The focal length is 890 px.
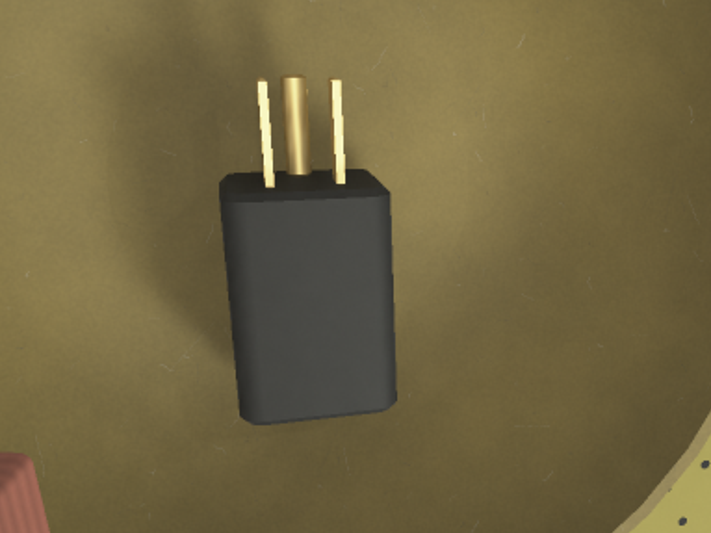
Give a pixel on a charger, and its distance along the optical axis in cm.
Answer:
[309,275], 16.5 cm

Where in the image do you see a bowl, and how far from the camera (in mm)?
(65, 251), 185 mm

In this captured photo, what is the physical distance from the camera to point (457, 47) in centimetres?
18.6

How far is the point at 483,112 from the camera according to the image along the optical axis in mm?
190

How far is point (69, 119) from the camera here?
18.0 cm

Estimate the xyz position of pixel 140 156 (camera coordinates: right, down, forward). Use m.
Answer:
(-0.041, -0.021, 0.184)

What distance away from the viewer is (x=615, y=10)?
171 millimetres

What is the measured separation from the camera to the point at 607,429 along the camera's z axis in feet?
0.597

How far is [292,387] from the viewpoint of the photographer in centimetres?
17.0

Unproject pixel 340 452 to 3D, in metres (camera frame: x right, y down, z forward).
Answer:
(-0.003, 0.041, 0.197)

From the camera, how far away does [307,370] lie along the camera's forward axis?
0.555 feet

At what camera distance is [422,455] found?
0.195 meters
